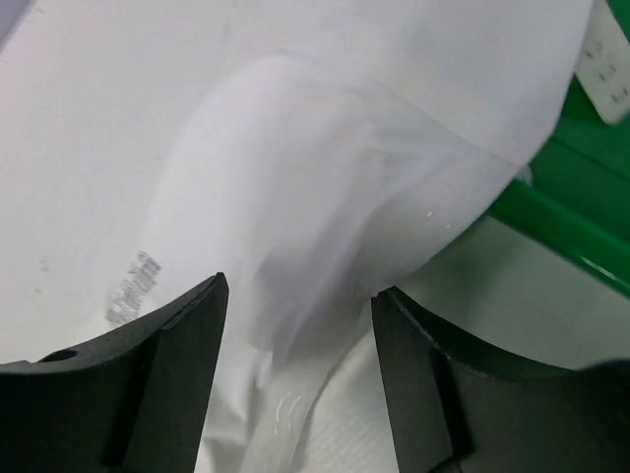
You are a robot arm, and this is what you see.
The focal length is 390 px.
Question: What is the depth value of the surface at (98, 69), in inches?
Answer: 9.4 inches

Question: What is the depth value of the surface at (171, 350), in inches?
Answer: 3.7 inches

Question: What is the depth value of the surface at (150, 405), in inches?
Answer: 3.2 inches

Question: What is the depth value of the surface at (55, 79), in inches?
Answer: 9.8 inches

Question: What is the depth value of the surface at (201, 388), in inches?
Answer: 4.6 inches

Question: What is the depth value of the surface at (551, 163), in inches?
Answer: 6.4 inches

